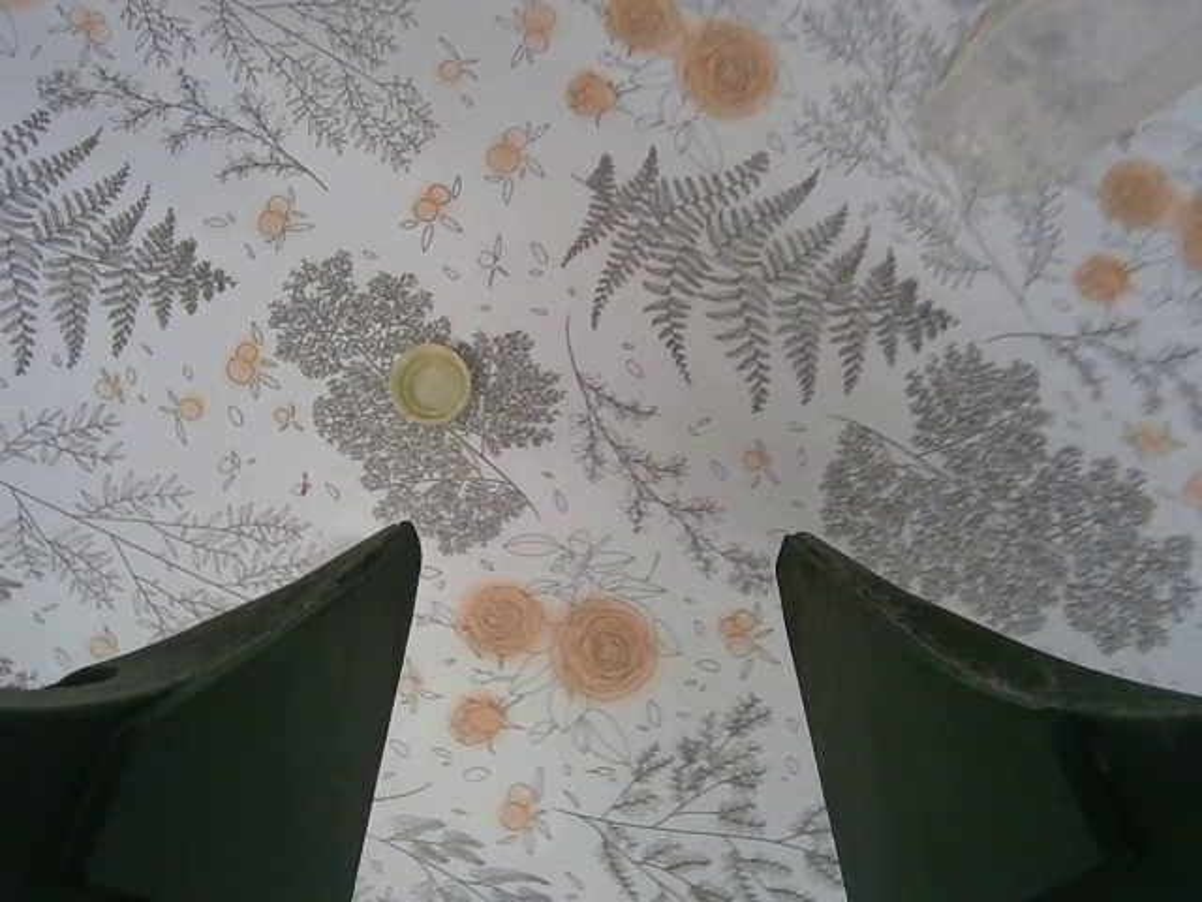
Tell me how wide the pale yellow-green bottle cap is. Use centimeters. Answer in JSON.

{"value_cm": 3.1}

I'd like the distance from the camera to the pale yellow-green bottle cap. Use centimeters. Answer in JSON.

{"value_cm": 28.9}

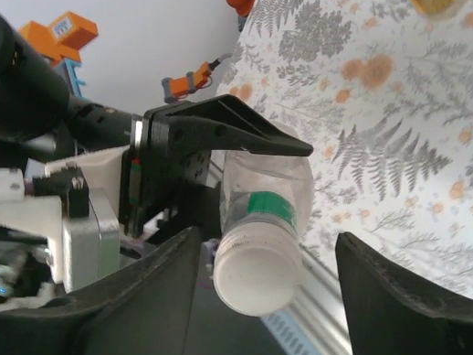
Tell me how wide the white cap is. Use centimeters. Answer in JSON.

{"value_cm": 3.8}

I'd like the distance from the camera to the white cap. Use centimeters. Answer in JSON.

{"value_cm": 15.6}

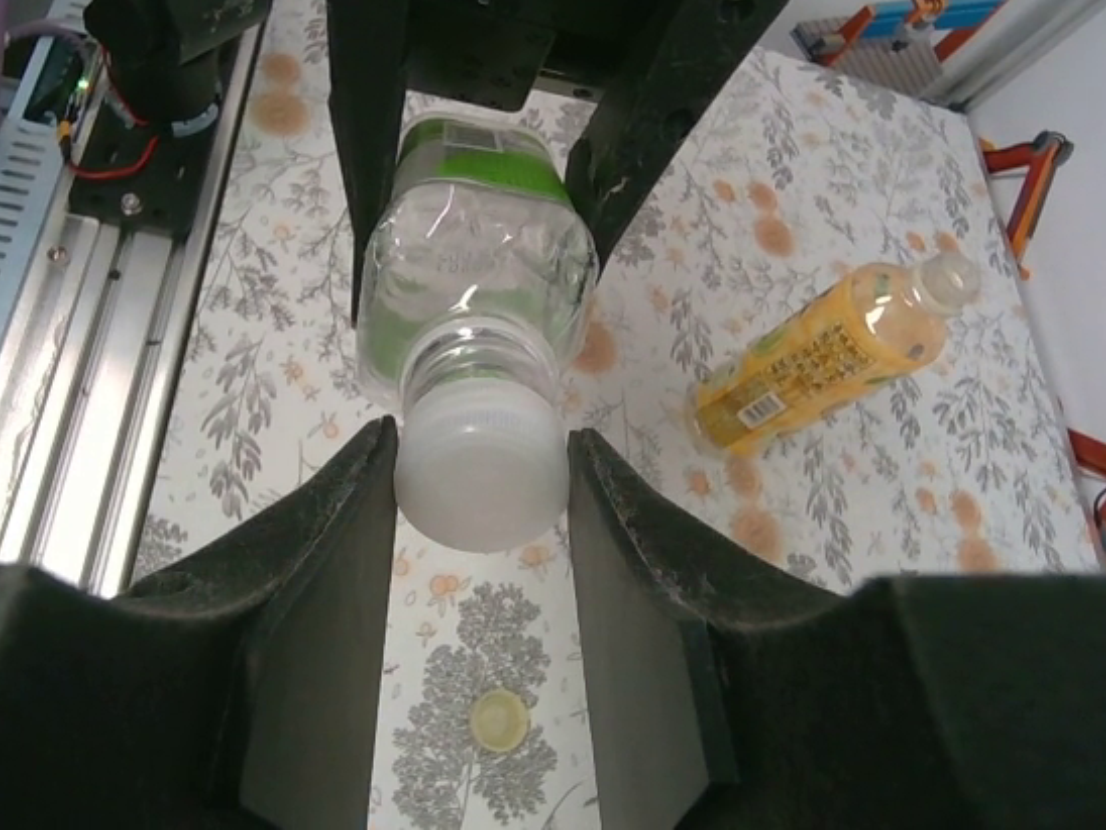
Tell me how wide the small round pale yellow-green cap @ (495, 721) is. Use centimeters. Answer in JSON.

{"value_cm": 3.2}

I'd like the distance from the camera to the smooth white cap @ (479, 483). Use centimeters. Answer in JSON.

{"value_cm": 13.9}

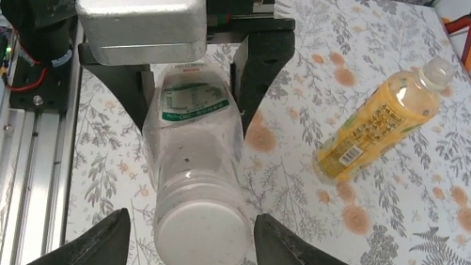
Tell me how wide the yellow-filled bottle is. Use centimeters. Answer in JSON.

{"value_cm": 6.1}

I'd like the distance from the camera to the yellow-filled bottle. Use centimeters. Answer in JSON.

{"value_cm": 40.8}

